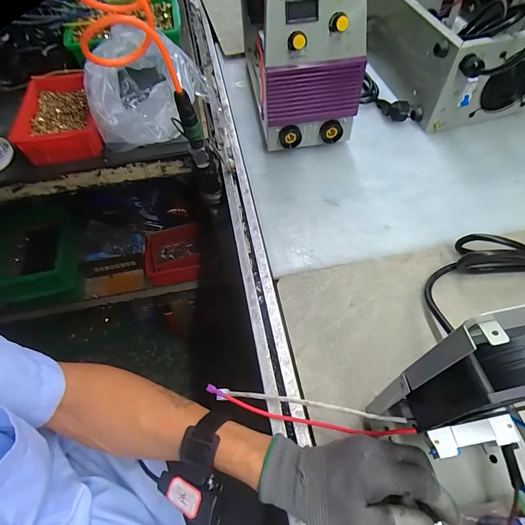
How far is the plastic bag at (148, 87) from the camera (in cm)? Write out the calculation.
Edge pixels: (96, 47), (179, 134)
True size ≈ 21.8 cm
Size in pixels = √((179 - 96)² + (134 - 47)²) = 120 px
Focal length ≈ 340 px
Depth = focal length · true size / size in pixels = 340 · 21.8 / 120 = 61.8 cm
